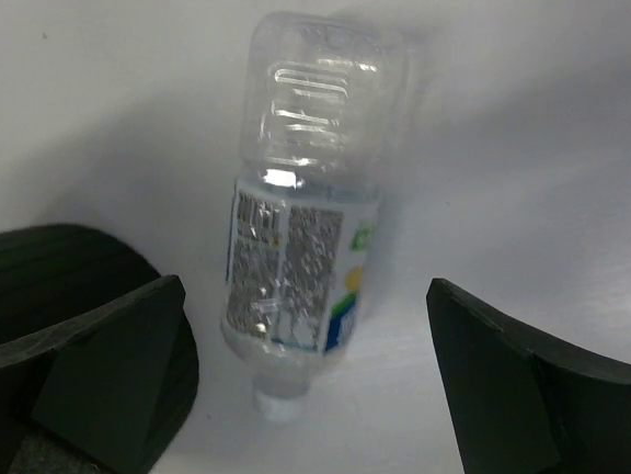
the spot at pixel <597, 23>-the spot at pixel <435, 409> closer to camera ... spot at pixel <597, 23>
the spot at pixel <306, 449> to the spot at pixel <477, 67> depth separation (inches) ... 3
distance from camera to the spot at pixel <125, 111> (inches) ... 10
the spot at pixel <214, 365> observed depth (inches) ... 11
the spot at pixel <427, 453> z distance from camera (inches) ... 10
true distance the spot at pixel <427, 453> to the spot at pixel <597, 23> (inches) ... 10
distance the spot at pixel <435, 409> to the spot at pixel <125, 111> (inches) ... 10
